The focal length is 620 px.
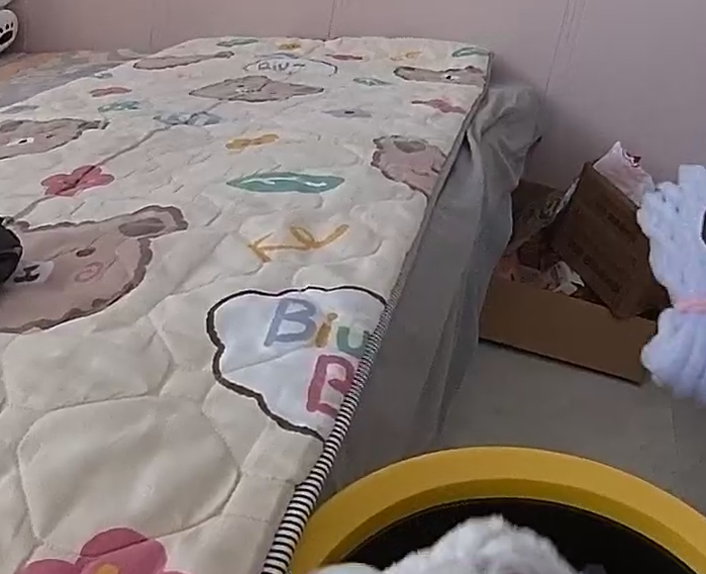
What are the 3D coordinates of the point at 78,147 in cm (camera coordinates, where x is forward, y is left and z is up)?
(73.4, 35.4, 19.4)

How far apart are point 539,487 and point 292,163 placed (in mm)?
450

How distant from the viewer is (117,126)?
2.673 ft

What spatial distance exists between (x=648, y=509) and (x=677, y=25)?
145.2cm

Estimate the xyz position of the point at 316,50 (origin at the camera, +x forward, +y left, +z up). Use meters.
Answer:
(1.537, 0.113, 0.619)

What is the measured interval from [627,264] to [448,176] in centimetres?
75.6

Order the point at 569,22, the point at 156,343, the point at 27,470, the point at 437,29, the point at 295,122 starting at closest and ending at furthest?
the point at 27,470, the point at 156,343, the point at 295,122, the point at 569,22, the point at 437,29

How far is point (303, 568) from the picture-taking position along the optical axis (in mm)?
246

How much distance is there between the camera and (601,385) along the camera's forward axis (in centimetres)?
132.1

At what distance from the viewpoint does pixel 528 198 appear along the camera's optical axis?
1.57 metres

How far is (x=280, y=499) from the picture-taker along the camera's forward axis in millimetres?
259

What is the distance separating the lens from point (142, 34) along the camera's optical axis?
72.34 inches

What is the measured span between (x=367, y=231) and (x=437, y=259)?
88mm

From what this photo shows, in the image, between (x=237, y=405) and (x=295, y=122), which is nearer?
(x=237, y=405)

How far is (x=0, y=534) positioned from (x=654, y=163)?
164.1cm

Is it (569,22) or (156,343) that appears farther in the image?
(569,22)

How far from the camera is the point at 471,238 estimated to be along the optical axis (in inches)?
25.04

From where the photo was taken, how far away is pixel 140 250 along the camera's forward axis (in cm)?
45.2

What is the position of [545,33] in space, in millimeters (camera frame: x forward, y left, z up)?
(1467, -455, 678)

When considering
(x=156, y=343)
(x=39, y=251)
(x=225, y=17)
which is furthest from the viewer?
(x=225, y=17)

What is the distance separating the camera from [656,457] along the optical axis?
1118 millimetres

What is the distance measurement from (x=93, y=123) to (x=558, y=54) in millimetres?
1142

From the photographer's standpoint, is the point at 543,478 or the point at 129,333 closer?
the point at 543,478
